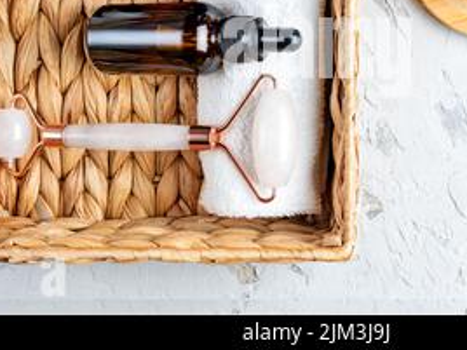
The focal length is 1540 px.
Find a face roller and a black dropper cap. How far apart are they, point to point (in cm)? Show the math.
Face roller: at (159, 138), depth ~ 73.3 cm
Black dropper cap: at (255, 39), depth ~ 71.3 cm
Difference in the image plane ~ 6.6 cm
Depth difference = 73.3 - 71.3 = 2.0 cm
Distance = sqrt(difference in the image plane**2 + depth difference**2) = sqrt(6.6**2 + 2.0**2) = 6.9 cm
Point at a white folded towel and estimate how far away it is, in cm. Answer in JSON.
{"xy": [277, 4], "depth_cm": 72.7}
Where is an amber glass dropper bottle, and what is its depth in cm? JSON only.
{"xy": [180, 39], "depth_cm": 71.7}
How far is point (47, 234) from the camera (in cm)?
72.5
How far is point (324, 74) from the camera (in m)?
0.74
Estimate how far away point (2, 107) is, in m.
0.75
